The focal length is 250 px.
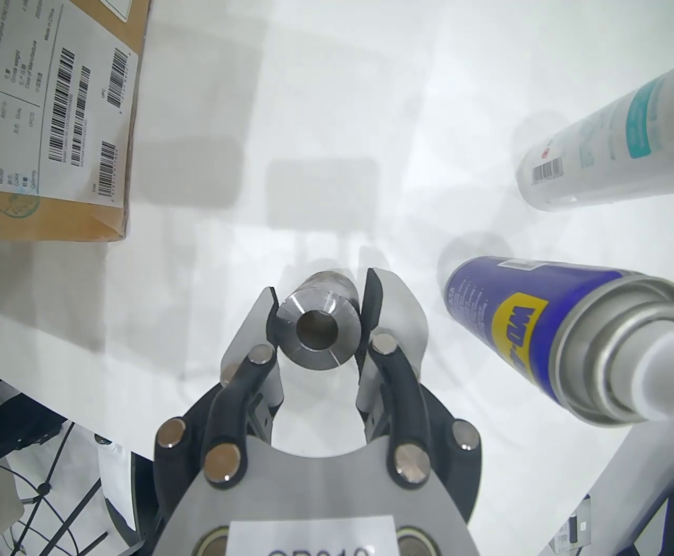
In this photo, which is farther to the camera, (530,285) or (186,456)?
(530,285)

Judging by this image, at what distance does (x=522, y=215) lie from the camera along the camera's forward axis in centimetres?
14.6

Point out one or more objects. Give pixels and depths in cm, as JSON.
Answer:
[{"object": "metal cylinder", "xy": [317, 329], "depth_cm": 9.5}]

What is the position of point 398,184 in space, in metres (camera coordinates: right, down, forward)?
(0.039, -0.053, 0.151)

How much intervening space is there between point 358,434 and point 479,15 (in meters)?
0.272

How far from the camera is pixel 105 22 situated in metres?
0.125

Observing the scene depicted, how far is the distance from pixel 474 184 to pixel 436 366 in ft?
0.379

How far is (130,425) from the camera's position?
0.198 meters

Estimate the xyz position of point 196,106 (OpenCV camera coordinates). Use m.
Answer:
(-0.087, -0.107, 0.157)

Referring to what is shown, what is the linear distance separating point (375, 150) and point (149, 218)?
15.8 centimetres

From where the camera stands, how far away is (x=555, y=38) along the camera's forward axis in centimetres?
12.7

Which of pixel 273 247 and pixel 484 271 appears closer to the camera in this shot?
pixel 484 271

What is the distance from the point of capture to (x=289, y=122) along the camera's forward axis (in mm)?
152

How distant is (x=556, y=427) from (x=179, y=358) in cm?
26.6

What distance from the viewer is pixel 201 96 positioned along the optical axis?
155 mm

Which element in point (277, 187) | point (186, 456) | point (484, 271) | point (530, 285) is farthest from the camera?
point (277, 187)

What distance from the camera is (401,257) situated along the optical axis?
6.19 inches

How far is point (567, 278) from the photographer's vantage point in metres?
0.077
